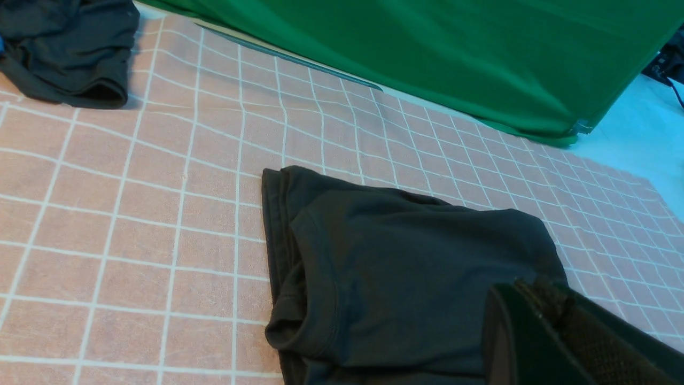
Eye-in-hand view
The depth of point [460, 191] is 24.9 in.
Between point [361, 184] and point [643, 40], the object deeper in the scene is point [643, 40].
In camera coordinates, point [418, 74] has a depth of 28.7 in.
